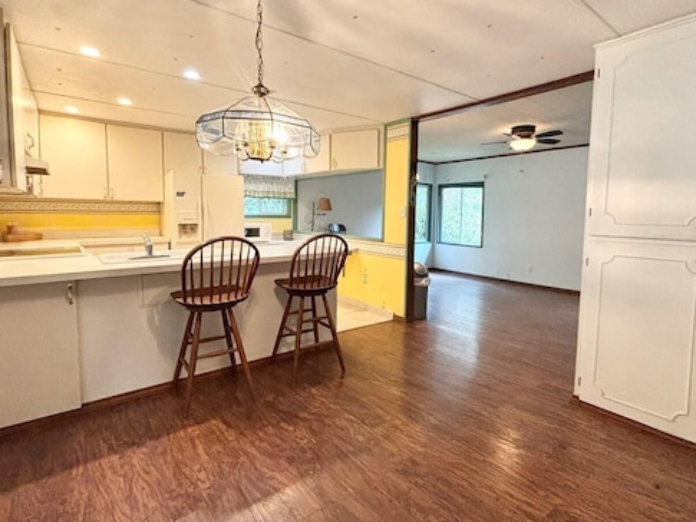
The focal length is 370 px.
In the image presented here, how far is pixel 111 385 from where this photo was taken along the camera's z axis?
2523 millimetres

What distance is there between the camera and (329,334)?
3.60m

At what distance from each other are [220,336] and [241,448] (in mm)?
920

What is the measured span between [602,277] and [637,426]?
877 mm

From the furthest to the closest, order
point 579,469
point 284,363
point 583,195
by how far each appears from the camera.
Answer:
point 583,195
point 284,363
point 579,469

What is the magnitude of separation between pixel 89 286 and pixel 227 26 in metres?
1.74

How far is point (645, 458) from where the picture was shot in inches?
74.0

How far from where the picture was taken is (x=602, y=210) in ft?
7.21

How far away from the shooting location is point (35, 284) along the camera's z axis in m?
2.17

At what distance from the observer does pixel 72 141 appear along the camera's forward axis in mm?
4331

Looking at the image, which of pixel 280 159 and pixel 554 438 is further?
pixel 280 159

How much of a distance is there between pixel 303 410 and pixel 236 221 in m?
3.13

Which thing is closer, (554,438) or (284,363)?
(554,438)

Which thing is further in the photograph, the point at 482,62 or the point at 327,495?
the point at 482,62

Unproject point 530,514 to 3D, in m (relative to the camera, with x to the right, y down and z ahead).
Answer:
(0.76, 1.04, 1.55)

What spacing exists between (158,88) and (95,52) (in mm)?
713

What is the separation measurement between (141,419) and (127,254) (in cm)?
116

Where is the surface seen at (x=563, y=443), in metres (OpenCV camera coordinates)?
(1.18, 0.98, 2.01)

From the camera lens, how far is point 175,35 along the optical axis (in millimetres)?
2280

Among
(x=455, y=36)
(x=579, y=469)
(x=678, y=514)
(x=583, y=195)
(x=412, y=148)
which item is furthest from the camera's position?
(x=583, y=195)

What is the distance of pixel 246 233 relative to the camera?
5186mm

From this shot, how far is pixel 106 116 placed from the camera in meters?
4.32

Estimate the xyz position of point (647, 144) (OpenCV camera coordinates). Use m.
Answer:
(1.69, -0.66, 1.96)
